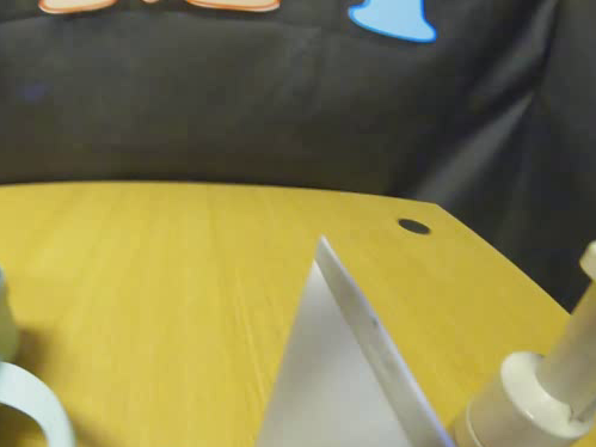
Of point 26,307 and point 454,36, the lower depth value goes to point 26,307.
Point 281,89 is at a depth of 22 inches.
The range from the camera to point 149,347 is 10 inches.
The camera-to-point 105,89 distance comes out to 19 inches.
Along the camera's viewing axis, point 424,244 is 21 inches out.
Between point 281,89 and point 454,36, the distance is 14 inches.
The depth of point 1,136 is 18 inches.
